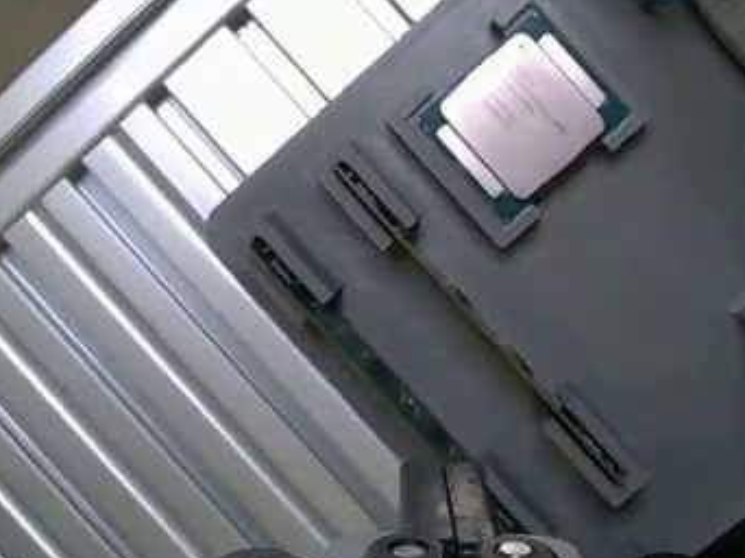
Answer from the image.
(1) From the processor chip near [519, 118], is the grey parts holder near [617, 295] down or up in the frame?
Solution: down
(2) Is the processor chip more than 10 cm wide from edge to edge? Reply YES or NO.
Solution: NO
